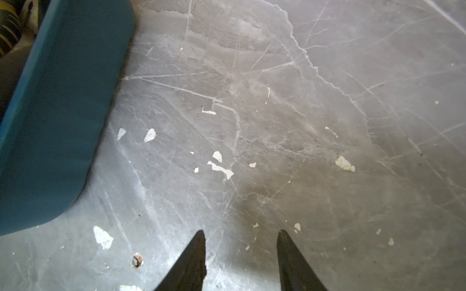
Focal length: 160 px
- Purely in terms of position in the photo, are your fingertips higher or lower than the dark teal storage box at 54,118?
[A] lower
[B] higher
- A
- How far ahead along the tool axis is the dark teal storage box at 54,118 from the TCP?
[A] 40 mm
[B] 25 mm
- A
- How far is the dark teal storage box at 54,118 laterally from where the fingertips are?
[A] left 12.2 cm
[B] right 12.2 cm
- A
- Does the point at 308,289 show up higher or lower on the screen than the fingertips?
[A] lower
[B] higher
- A
